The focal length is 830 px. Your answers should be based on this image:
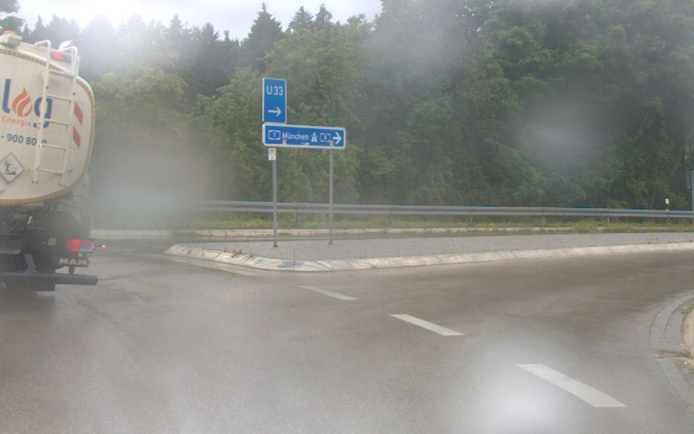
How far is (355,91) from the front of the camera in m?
18.1

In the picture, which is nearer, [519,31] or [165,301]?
[165,301]

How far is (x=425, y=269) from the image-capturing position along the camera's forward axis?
1603 cm

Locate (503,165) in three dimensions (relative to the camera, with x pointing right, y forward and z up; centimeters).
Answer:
(705, 3741, 224)

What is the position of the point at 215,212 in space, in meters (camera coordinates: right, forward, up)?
(-2.79, 17.55, 0.09)

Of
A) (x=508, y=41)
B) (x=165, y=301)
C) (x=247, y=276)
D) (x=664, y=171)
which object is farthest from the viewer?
(x=664, y=171)

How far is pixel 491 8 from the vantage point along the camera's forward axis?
131 feet

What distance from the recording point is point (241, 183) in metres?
17.6

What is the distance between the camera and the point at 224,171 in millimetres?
17531

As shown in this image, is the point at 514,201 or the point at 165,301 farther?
the point at 514,201

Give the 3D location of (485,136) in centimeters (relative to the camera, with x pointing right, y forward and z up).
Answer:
(616, 3670, 340)

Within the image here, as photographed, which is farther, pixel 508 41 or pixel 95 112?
pixel 508 41

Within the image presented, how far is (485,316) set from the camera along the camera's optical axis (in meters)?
10.0

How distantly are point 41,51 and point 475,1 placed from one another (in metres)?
33.1

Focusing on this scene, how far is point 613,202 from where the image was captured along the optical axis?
40.2 meters

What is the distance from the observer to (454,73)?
38510 mm

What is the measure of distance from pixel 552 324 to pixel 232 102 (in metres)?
9.67

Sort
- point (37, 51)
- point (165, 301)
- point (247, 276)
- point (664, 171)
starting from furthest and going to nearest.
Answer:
point (664, 171) → point (247, 276) → point (165, 301) → point (37, 51)

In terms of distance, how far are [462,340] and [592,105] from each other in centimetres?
3336

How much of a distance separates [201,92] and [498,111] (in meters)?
23.8

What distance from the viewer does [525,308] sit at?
11.1 m

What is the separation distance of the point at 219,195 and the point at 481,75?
22302mm

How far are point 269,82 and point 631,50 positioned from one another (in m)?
27.1
